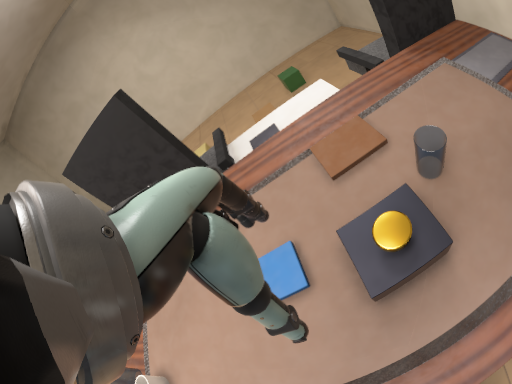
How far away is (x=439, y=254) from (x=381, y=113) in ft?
1.45

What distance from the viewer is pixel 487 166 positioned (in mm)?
304

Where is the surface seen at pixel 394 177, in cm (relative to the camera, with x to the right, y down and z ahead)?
(31.6, -3.3, 44.9)

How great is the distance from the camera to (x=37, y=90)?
220.5cm

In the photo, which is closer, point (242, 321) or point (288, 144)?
point (242, 321)

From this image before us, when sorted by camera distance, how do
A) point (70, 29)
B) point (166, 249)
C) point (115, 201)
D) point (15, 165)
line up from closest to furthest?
point (166, 249) → point (115, 201) → point (70, 29) → point (15, 165)

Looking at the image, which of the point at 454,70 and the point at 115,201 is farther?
the point at 115,201

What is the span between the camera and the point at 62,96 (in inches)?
97.66

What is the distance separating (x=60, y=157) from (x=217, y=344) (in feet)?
15.14

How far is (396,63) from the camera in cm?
64.0

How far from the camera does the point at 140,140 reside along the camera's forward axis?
2.672 feet

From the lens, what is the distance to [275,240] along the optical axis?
1.827 ft

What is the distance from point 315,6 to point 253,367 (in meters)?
4.01

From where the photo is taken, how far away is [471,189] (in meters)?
0.32

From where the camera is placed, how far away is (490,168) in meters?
0.30

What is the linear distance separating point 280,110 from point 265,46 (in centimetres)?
236.3

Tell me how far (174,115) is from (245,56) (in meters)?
1.46

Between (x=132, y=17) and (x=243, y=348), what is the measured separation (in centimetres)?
366.9

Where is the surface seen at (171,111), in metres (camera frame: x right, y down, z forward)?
(-1.356, -1.292, 3.294)

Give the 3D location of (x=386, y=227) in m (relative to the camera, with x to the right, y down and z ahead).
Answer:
(0.211, 0.057, 0.321)

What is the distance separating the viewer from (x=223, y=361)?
0.44m

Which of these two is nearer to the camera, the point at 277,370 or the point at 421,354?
the point at 421,354

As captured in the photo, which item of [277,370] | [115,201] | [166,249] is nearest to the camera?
[166,249]
